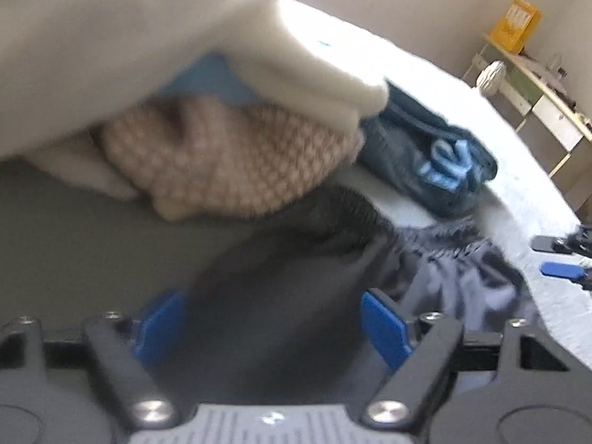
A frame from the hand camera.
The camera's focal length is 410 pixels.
If this photo were placed immediately to the right of another photo, would the cream garment at 55,25 be closer to the join than to this photo's outer edge?
yes
If the camera rolled a half turn around its lens axis, which side of the image would the cream garment at 55,25 be on, left or right?
right
